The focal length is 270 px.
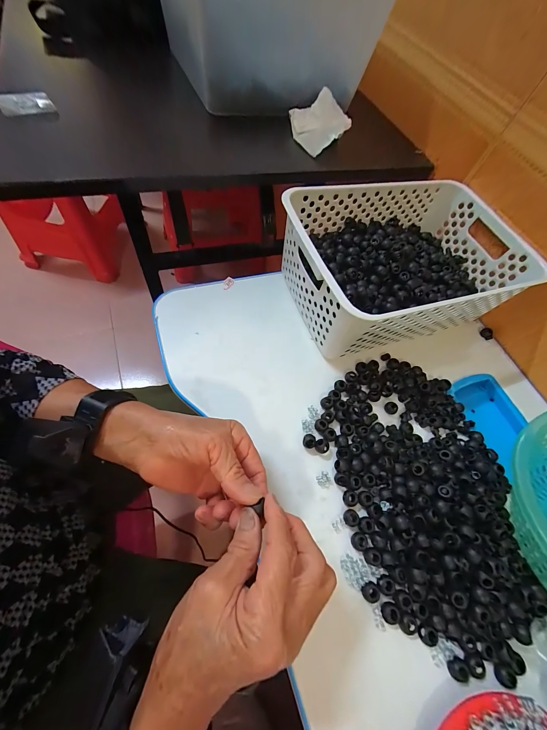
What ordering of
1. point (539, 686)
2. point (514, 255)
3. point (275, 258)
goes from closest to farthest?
point (539, 686)
point (514, 255)
point (275, 258)

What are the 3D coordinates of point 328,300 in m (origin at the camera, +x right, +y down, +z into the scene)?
(0.059, -0.070, 0.294)

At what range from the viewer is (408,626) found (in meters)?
0.239

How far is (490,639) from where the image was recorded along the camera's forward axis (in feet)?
0.789

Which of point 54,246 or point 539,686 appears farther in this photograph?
point 54,246

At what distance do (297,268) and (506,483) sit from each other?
1.148 feet

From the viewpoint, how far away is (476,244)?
1.330ft

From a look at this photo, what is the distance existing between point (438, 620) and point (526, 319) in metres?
0.382

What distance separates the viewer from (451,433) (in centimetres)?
33.4

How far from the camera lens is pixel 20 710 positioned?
0.740 feet

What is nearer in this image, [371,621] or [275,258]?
[371,621]

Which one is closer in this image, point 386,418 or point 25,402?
point 25,402

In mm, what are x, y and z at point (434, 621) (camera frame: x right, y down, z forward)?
(141, 225, 240)

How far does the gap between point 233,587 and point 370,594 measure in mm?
154

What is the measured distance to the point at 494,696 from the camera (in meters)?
0.221

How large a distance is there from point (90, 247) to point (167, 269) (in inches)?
24.87

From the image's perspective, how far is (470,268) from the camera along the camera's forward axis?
41.9 centimetres

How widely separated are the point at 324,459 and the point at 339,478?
2.5 centimetres

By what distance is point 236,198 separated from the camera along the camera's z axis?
2.365 feet

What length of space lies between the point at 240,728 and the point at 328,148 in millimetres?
1059

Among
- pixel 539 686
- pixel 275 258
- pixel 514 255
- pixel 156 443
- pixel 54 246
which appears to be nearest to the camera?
pixel 156 443

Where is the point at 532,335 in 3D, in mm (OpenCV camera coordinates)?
(357, -41, 376)

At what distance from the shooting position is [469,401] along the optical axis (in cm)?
37.7
